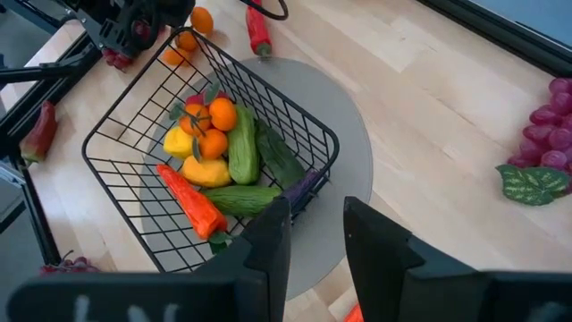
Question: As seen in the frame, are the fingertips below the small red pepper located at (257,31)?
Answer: yes

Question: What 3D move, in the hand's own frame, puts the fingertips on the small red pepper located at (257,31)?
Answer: left 5.6 cm, up 8.5 cm and forward 40.3 cm

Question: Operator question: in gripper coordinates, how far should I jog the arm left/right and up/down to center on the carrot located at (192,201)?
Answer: left 13.2 cm and down 12.6 cm

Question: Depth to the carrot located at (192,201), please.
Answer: 37.3 cm

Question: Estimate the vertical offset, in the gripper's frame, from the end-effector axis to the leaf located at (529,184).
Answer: down 7.1 cm

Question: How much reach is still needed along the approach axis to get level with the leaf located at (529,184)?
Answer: 17.1 cm

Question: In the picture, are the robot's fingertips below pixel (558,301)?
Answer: no

